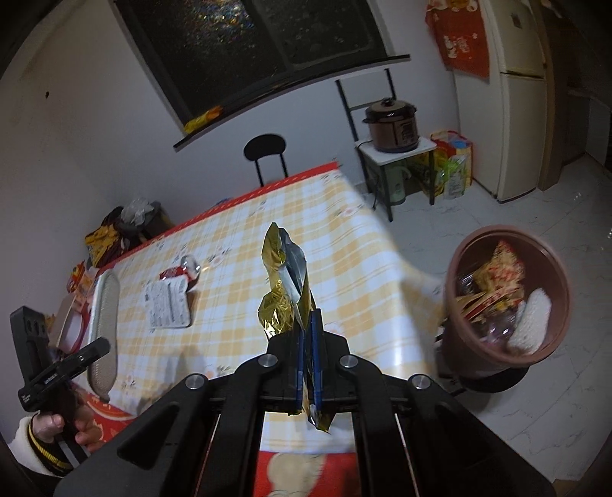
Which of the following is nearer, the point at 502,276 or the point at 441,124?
the point at 502,276

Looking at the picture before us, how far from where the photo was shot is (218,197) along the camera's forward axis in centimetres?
148.8

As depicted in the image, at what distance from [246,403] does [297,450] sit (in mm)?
247

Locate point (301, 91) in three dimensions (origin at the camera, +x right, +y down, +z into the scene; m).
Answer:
(-0.019, -0.935, 1.118)

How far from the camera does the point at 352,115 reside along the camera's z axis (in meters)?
1.255

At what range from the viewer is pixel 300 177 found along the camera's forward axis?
626 millimetres

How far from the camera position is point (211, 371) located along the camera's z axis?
328 millimetres

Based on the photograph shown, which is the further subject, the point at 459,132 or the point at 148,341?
the point at 459,132

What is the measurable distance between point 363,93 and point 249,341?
1.447 meters

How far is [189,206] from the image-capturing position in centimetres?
148.2

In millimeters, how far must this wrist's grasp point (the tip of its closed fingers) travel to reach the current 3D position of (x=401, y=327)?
160

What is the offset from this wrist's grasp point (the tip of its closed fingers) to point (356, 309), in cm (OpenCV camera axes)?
(6.6, 3.5, 16.7)

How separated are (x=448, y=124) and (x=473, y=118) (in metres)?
0.308

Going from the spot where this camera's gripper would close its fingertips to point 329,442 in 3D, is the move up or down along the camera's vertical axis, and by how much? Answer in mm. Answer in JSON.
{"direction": "down", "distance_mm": 180}

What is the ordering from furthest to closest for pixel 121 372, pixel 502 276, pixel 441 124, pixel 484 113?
pixel 441 124 → pixel 484 113 → pixel 121 372 → pixel 502 276

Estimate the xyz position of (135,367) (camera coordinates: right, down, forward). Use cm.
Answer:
(-38.6, 25.7, 38.9)

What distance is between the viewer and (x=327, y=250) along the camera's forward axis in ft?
1.320

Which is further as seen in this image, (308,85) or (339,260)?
(308,85)

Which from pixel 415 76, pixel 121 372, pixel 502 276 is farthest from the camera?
pixel 415 76

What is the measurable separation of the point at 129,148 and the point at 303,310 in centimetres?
168.0

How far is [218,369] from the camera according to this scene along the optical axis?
1.075 ft

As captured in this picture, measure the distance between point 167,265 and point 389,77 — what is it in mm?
1528

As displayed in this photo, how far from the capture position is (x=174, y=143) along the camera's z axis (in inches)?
46.34

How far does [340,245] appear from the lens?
1.273 ft

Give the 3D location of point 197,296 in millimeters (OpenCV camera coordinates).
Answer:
(-230, 91, 462)

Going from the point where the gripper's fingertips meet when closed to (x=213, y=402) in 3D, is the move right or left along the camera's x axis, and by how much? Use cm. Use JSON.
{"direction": "left", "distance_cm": 3.1}

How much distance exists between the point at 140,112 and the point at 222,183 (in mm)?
759
